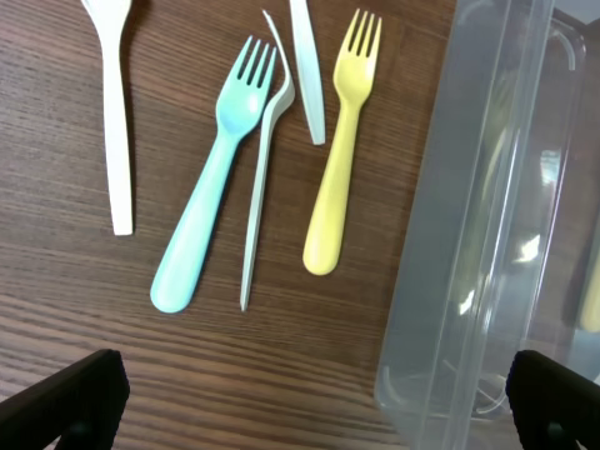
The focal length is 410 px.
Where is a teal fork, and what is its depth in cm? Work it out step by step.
Location: (243, 94)
Edges: (167, 312), (257, 58)
Size in pixels = √((257 - 167)² + (312 - 58)²) = 269 px
True size ≈ 15.3 cm
Depth = focal length · true size / size in pixels = 410 · 15.3 / 269 = 23.3 cm
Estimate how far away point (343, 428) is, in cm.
25.5
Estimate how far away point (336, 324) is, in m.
0.253
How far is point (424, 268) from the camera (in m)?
0.269
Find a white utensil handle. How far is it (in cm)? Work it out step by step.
Location: (115, 126)
Edges: (109, 43), (123, 234)
Size in pixels = √((123 - 109)² + (234 - 43)²) = 192 px
True size ≈ 10.1 cm
Depth = focal length · true size / size in pixels = 410 · 10.1 / 192 = 21.6 cm
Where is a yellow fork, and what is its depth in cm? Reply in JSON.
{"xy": [354, 70], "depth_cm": 24.9}
